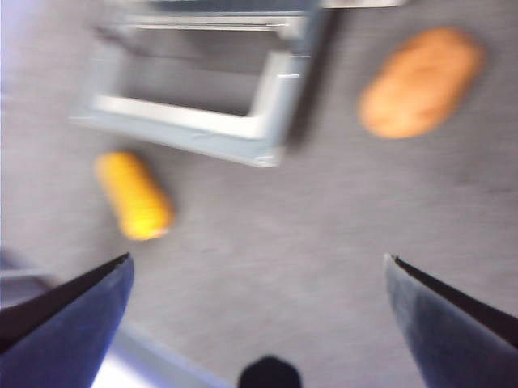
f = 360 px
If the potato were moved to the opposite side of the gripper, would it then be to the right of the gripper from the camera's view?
no
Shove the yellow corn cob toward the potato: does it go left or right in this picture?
right
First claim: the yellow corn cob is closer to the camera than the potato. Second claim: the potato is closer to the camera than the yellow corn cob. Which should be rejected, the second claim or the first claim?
the first claim
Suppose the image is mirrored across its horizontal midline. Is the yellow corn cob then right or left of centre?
left
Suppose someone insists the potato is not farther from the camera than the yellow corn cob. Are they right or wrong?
right
